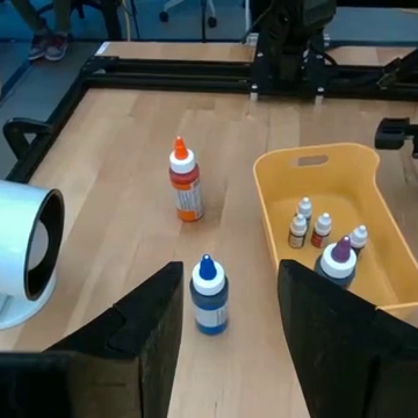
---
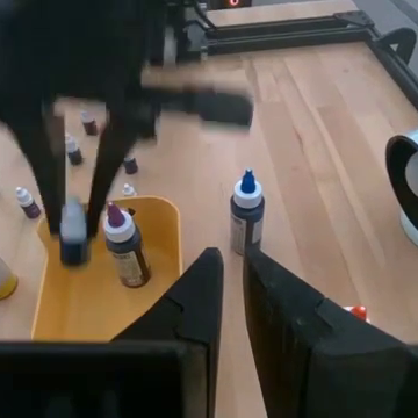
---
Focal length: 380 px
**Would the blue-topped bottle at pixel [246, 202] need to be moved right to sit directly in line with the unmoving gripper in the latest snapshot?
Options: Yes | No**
No

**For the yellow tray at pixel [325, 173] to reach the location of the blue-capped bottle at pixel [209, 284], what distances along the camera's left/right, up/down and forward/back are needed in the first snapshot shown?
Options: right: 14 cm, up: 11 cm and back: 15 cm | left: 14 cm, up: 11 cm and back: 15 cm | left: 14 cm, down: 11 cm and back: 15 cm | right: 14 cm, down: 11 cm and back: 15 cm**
left: 14 cm, down: 11 cm and back: 15 cm

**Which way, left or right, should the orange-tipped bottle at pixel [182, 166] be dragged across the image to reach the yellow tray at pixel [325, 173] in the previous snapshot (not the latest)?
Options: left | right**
right

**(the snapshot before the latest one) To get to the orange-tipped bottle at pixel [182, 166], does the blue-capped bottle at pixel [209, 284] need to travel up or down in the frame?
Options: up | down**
up

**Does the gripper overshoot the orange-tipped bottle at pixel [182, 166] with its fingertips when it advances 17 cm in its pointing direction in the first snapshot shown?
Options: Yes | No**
No

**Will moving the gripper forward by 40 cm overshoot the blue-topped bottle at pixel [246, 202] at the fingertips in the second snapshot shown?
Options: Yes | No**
Yes

